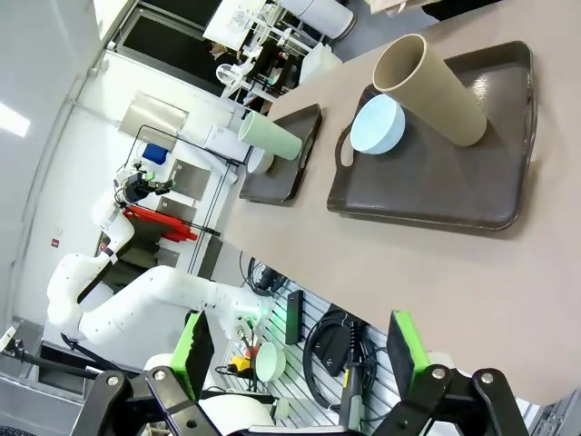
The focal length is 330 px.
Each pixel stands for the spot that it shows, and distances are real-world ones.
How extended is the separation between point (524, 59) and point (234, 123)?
165.50 inches

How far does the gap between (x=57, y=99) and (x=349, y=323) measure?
3.567 metres

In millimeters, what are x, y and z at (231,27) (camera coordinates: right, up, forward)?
(-626, 1959, 2814)

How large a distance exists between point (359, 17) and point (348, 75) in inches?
107.00

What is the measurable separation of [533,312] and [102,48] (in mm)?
4391

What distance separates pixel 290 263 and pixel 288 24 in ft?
10.782

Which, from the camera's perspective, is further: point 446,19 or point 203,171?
point 203,171

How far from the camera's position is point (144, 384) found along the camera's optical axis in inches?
3.51

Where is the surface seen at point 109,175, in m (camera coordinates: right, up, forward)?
(-2.236, 0.604, 3.506)

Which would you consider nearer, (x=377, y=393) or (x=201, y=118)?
(x=377, y=393)

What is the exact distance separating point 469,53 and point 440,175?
210 mm

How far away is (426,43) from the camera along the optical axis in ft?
0.989

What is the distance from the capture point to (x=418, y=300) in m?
0.416

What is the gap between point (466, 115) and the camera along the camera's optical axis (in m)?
0.361

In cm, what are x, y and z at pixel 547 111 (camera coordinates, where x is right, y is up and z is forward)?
(31.5, 14.3, 30.7)

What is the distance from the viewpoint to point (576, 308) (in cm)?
23.2

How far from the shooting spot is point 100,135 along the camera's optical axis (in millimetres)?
3357

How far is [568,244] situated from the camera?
0.847 feet

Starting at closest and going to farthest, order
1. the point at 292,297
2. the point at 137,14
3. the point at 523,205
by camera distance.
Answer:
the point at 523,205
the point at 292,297
the point at 137,14

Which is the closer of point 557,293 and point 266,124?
point 557,293

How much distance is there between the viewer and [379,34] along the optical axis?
7.856ft

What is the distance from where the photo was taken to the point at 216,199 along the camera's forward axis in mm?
4309

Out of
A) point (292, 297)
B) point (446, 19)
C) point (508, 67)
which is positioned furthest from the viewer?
point (292, 297)
